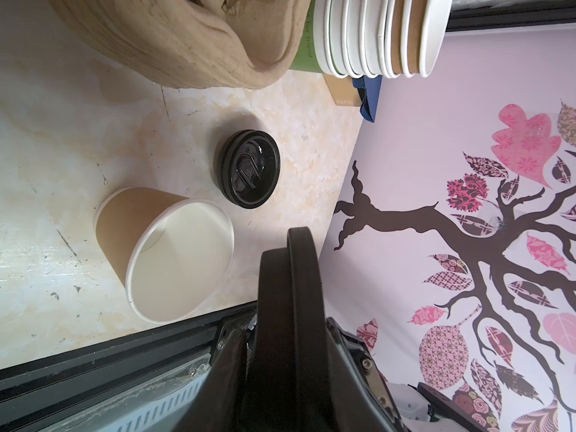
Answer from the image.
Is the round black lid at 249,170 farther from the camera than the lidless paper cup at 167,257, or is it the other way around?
The round black lid.
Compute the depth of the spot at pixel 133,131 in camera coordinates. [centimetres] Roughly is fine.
Approximately 20 cm.
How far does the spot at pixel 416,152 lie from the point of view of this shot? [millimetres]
Approximately 666 mm.
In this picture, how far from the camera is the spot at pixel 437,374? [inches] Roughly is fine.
Approximately 23 in.
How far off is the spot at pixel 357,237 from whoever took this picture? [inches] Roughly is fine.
Approximately 28 in.
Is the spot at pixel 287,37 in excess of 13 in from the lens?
Nope.
